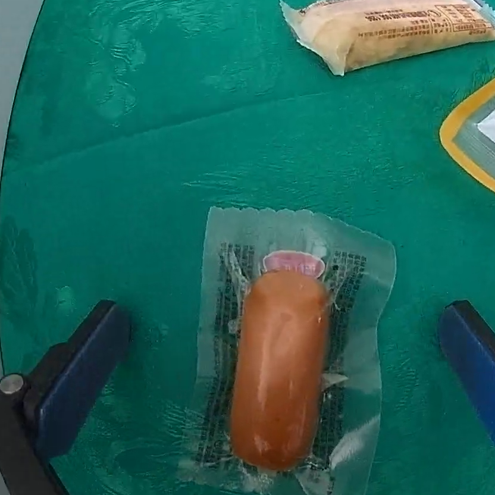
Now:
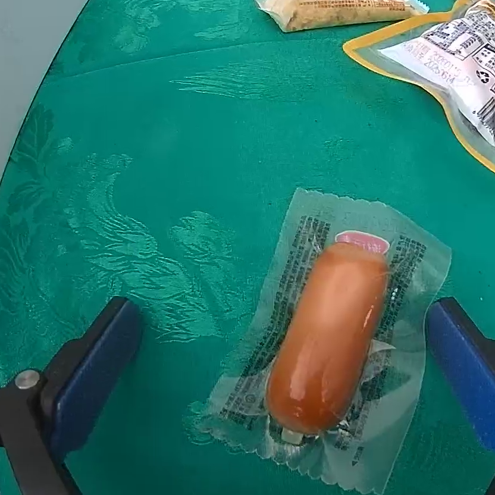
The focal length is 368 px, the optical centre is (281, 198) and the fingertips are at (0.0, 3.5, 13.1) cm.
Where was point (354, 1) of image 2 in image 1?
[429, 25]
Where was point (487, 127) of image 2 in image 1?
out of view
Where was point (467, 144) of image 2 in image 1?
out of view
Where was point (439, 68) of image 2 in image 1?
out of view
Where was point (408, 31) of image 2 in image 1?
out of view
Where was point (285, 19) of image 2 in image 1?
[338, 57]
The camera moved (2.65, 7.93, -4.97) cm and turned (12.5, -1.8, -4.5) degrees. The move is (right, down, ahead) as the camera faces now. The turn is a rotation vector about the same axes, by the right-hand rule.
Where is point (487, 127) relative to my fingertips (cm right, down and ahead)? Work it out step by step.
Same point in image 1: out of view, so can't triangulate
Depth by eye ≈ 14.5 cm
Right of the camera ≈ 9.3 cm
Down from the camera ≈ -3.2 cm
Offset = (right, down, depth) - fingertips = (9.3, -3.2, 14.5) - (0.0, 3.5, 13.1) = (9.3, -6.7, 1.4) cm
Between the fingers? no
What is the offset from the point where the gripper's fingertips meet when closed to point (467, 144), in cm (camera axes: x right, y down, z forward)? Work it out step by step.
Same point in image 1: out of view, so can't triangulate
Depth by eye ≈ 13.8 cm
Right of the camera ≈ 7.8 cm
Down from the camera ≈ -2.2 cm
Offset = (right, down, depth) - fingertips = (7.8, -2.2, 13.8) - (0.0, 3.5, 13.1) = (7.8, -5.7, 0.7) cm
Between the fingers? no
